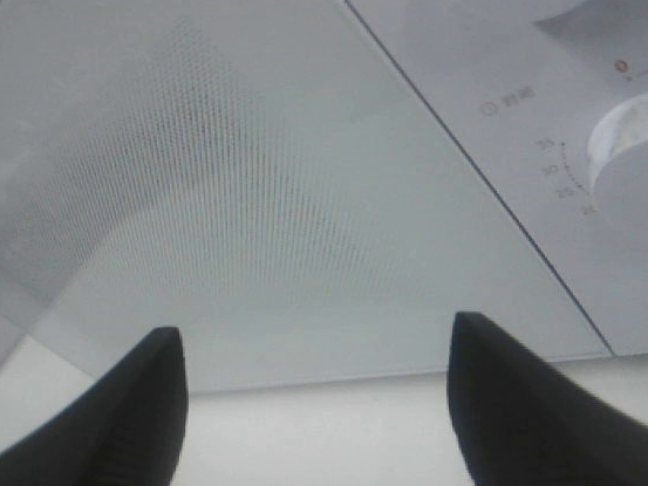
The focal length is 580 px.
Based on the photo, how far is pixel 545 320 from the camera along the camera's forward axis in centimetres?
22.1

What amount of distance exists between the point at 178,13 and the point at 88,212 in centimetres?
12.3

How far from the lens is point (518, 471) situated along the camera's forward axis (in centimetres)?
8.8

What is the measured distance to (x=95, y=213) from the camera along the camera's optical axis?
0.254 meters

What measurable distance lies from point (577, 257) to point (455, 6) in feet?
0.308

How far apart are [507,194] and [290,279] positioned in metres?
0.104

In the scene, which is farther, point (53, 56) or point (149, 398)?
point (53, 56)

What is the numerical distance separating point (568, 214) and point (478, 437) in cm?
9.8

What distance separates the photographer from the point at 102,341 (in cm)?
36.1

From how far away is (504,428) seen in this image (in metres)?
0.092

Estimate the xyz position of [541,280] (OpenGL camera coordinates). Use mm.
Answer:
(74, -13, -204)

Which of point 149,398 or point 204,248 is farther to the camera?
point 204,248

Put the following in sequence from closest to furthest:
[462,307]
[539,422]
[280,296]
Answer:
1. [539,422]
2. [462,307]
3. [280,296]

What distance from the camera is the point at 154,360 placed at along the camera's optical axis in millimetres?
98

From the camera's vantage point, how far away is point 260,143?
0.192 meters

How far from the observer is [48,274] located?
1.029 feet

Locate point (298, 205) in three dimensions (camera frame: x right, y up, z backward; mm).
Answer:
(-9, 14, -211)

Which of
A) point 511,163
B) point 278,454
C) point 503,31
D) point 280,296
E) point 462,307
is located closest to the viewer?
point 503,31

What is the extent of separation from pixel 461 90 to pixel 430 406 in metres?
0.175

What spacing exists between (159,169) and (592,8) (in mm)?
151

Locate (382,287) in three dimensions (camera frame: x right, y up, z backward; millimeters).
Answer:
(23, -18, -234)

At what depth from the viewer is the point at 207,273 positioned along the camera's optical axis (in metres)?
0.264

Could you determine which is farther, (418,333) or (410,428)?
(410,428)
